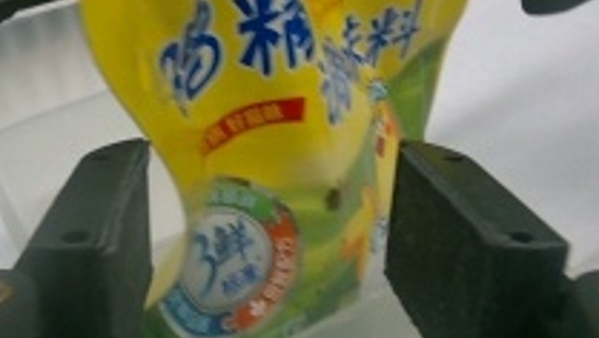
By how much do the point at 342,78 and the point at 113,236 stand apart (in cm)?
8.0

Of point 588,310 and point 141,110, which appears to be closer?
point 588,310

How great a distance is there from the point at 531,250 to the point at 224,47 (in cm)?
7.7

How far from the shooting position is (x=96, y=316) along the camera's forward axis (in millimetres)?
80

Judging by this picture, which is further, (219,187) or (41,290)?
(219,187)

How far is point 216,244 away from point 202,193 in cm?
1.4

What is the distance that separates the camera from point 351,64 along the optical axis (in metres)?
0.151

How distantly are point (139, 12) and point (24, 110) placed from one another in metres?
0.182

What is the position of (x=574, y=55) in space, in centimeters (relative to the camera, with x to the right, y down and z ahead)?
(18.1, -7.4, 43.9)

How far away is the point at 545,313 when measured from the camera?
81 millimetres

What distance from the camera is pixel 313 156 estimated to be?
149 millimetres

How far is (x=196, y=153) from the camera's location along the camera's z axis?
139 millimetres

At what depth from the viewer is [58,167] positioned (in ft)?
0.909

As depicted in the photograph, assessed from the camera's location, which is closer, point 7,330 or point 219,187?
point 7,330

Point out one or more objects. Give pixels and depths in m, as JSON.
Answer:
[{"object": "pouch", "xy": [285, 50], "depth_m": 0.136}, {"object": "container", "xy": [12, 93], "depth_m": 0.273}]

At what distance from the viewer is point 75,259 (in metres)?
0.078

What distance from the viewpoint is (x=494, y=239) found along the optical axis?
8.0 cm

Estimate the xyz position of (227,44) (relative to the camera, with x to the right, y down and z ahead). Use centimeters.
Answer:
(-1.5, -2.6, 13.2)
